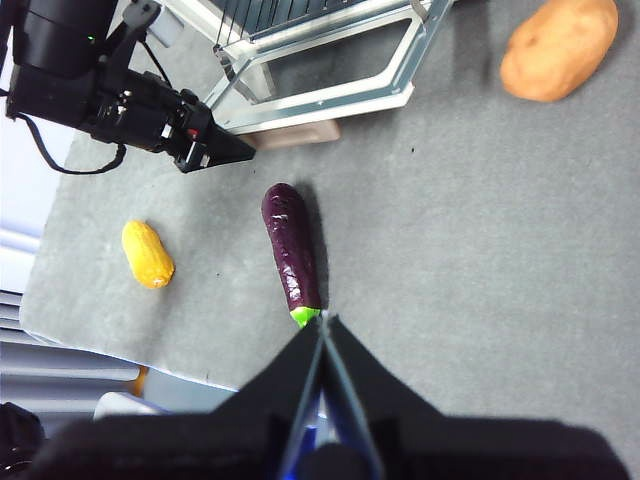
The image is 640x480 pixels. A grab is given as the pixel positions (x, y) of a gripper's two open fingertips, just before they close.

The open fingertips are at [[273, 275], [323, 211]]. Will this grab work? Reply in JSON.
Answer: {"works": true}

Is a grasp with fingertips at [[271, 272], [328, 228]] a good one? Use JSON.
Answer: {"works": true}

